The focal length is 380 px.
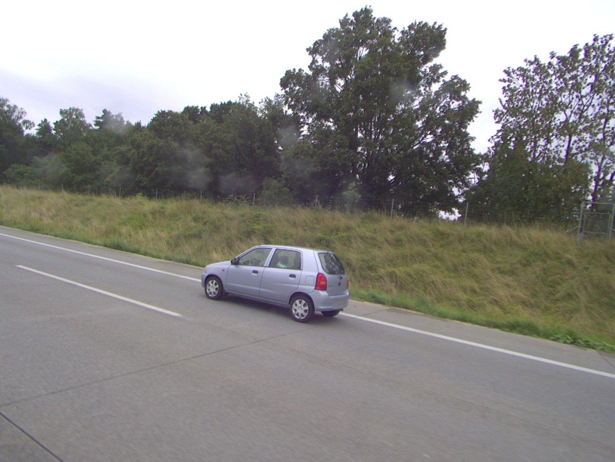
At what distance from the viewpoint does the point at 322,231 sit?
20.8 m

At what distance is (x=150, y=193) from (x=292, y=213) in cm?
2253

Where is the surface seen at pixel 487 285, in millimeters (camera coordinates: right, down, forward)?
(7148, 2099, 15308)

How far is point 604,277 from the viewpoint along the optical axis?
14.4 metres

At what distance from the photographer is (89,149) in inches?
2024

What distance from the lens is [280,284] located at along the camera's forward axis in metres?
7.73

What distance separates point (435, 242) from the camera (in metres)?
18.1

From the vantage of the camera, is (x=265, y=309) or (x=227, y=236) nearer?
(x=265, y=309)

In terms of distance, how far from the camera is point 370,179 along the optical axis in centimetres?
2761

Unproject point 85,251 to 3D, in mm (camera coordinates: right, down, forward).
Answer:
(-9284, 840, 15514)

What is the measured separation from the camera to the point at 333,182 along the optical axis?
30.5m

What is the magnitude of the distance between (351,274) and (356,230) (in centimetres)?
1302

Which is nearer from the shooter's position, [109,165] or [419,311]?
[419,311]

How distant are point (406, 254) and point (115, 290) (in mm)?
13212

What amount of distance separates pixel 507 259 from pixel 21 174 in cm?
7650

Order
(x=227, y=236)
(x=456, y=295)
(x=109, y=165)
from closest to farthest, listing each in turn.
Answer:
1. (x=456, y=295)
2. (x=227, y=236)
3. (x=109, y=165)

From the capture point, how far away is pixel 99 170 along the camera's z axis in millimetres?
49830

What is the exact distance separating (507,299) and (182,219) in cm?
2034

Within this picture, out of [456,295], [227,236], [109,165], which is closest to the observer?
[456,295]

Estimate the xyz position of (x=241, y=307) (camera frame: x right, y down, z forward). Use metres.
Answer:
(-1.45, 1.58, 8.14)

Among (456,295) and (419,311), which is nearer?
(419,311)

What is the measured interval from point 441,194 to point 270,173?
2343 cm

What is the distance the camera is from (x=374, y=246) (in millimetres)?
18846
